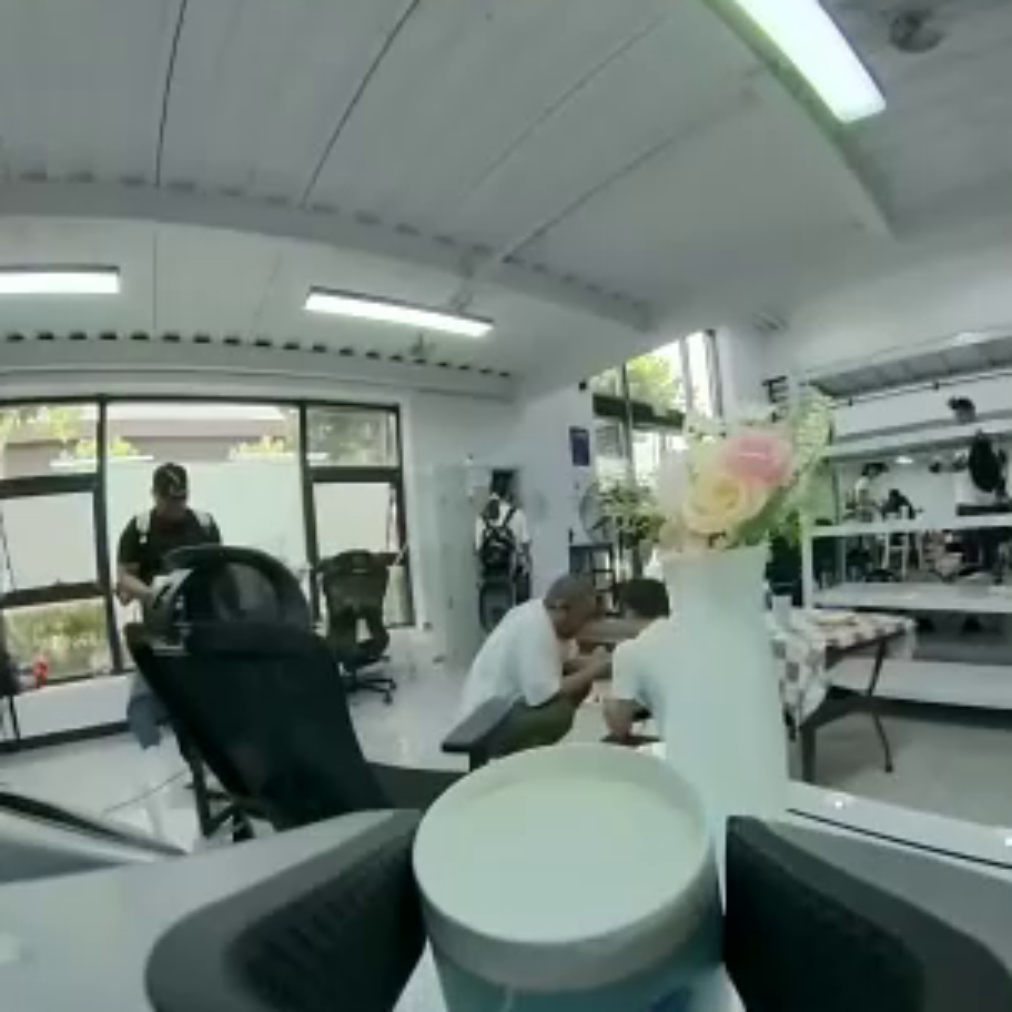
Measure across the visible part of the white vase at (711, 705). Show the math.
Physical size ≈ 7.7 cm
Edge pixels: (668, 709), (777, 699)
Size in pixels = √((777 − 668)² + (709 − 699)²) = 109 px
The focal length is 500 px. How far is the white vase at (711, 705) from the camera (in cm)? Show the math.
Depth = focal length × physical size ÷ size in pixels = 500 × 7.7 ÷ 109 = 35.3 cm
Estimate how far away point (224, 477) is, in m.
3.709
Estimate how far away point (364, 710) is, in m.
3.372
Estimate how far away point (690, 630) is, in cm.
34.3
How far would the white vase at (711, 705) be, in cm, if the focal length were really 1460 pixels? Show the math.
Depth = focal length × physical size ÷ size in pixels = 1460 × 7.7 ÷ 109 = 103.1 cm
